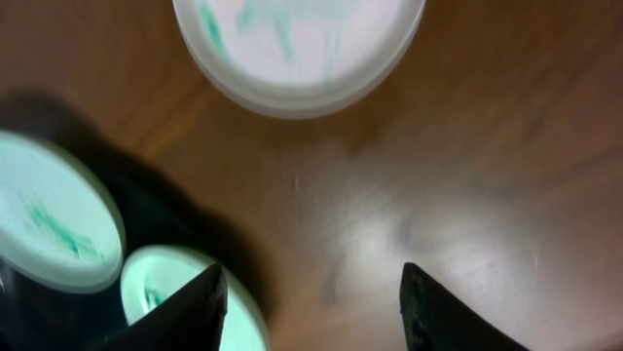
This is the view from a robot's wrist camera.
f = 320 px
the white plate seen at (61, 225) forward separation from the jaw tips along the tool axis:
21.1 centimetres.
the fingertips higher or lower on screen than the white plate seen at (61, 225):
Lower.
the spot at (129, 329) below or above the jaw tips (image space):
Below.
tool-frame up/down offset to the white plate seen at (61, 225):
Down: 12.0 centimetres.
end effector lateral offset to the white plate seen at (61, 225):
Left: 26.8 centimetres.
